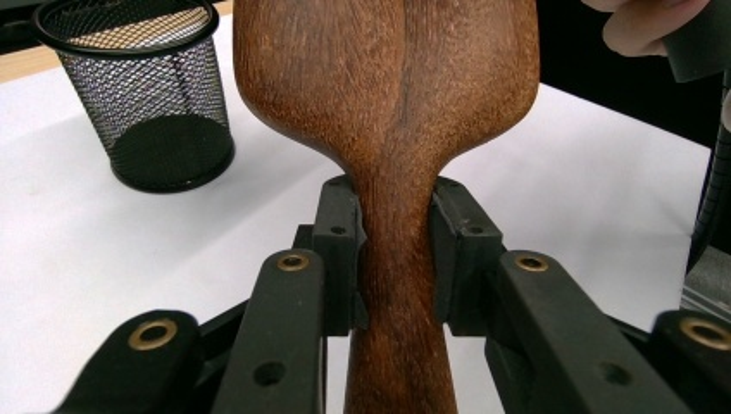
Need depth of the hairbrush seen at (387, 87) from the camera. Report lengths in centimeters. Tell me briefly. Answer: The camera is 10.1 cm from the hairbrush seen at (387, 87).
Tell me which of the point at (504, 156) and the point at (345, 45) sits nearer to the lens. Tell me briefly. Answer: Going with the point at (345, 45).
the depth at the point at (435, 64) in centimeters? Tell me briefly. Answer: Somewhere near 10.1 cm.
